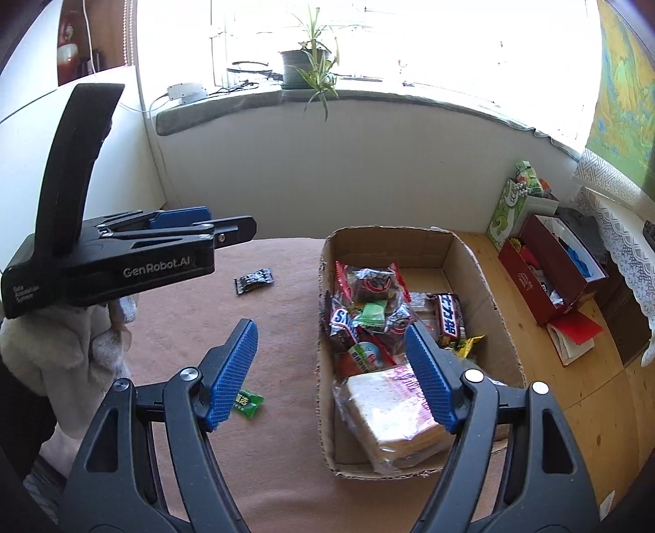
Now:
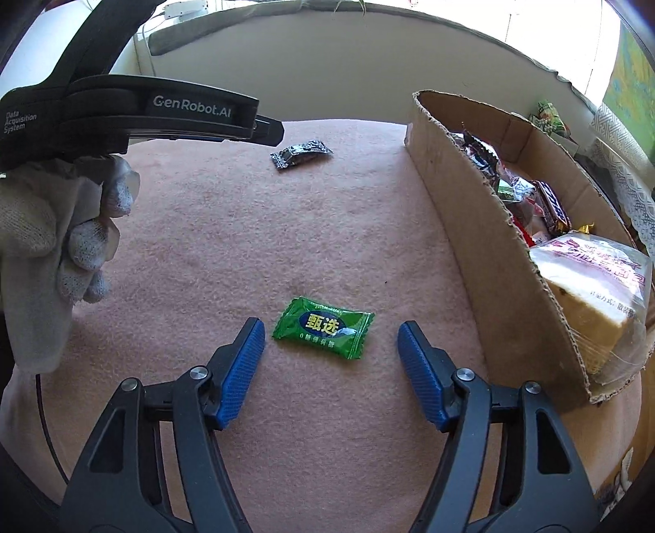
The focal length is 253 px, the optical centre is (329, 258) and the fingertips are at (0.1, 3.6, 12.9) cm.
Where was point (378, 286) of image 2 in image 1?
[275, 382]
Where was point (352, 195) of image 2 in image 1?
[277, 320]
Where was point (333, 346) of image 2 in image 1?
[243, 410]
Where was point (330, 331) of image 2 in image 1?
[243, 403]
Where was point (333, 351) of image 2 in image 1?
[243, 412]
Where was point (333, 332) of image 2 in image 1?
[244, 403]
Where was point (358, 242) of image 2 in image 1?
[271, 355]
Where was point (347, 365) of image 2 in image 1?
[249, 420]
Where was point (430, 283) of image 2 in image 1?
[307, 384]
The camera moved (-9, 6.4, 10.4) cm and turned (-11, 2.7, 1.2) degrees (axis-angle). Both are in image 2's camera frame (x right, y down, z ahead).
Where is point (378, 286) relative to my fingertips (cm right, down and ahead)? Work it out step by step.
Match in image 1: (275, 382)
Lens distortion: too large to triangulate
Depth ≈ 13.8 cm
Right of the camera = (x - centre x) × depth / focal length = (378 - 329) × 13.8 / 253 = 2.7 cm
Down from the camera = (y - centre y) × depth / focal length = (286 - 258) × 13.8 / 253 = 1.5 cm
Offset = (right, down, depth) - fingertips = (2.7, 1.5, 13.8) - (0.1, 3.6, 12.9) = (2.6, -2.1, 0.9) cm
Between the fingers? no
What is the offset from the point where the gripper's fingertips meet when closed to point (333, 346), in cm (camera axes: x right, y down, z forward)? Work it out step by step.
Match in image 1: (243, 410)
Lens distortion: too large to triangulate
Depth ≈ 11.1 cm
Right of the camera = (x - centre x) × depth / focal length = (333 - 329) × 11.1 / 253 = 0.2 cm
Down from the camera = (y - centre y) × depth / focal length = (346 - 258) × 11.1 / 253 = 3.9 cm
Offset = (right, down, depth) - fingertips = (0.2, 3.9, 11.1) - (0.1, 3.6, 12.9) = (0.1, 0.3, -1.8) cm
Between the fingers? yes
